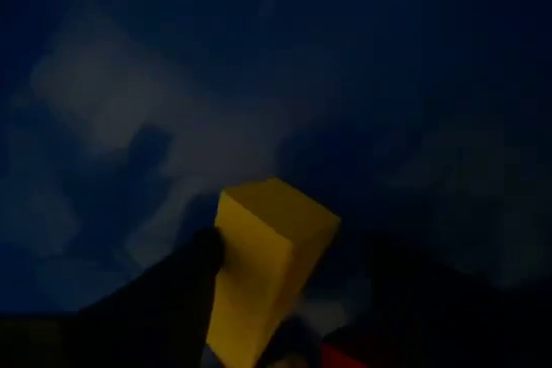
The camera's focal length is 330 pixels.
Q1. Fingertips: closer than 1cm to the yellow block seen at (269, 266)? True or false?
A1. False.

